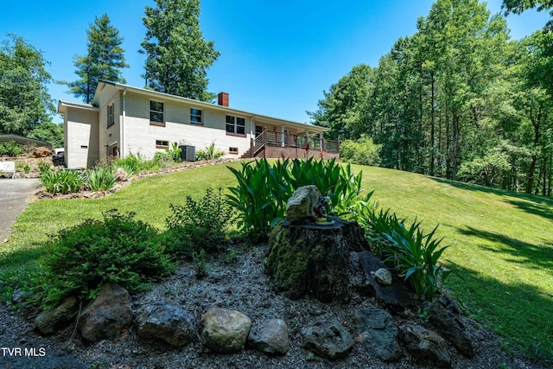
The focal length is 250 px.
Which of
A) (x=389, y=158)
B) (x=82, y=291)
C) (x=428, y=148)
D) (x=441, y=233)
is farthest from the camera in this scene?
(x=389, y=158)

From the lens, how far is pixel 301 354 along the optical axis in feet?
6.27

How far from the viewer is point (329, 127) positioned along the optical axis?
36.3 metres

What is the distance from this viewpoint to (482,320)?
8.68 ft

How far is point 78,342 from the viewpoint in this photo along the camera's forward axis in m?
1.91

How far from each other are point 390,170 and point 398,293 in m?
13.3

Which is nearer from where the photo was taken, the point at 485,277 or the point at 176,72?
the point at 485,277

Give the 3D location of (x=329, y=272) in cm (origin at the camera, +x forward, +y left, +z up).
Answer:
(232, -49, -81)

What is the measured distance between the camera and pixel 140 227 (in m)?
2.73

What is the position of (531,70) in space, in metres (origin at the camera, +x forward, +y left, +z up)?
(9.45, -9.53, 4.26)

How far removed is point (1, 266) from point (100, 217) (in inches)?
104

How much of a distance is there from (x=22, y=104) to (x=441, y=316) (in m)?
35.7

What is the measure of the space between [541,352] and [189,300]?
3.11 metres

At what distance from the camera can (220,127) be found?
1753 cm

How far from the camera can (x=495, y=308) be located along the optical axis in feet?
9.50

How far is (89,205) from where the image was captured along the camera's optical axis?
700 centimetres

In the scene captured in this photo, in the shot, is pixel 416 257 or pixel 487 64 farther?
pixel 487 64

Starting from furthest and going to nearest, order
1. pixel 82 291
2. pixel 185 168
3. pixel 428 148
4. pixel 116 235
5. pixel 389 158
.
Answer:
pixel 389 158 → pixel 428 148 → pixel 185 168 → pixel 116 235 → pixel 82 291

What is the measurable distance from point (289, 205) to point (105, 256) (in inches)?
64.7

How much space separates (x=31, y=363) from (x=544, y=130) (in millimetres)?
27290

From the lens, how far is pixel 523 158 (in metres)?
18.5

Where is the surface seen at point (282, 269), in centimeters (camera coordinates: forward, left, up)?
(244, -5, -82)

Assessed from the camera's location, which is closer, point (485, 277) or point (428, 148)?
point (485, 277)
